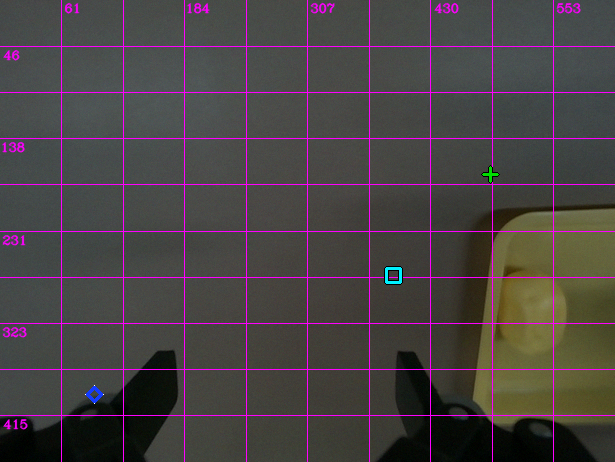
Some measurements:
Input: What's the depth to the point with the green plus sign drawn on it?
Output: 36.9 centimeters
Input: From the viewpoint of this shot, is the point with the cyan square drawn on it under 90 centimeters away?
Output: yes
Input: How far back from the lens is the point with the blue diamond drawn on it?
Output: 48.2 centimeters
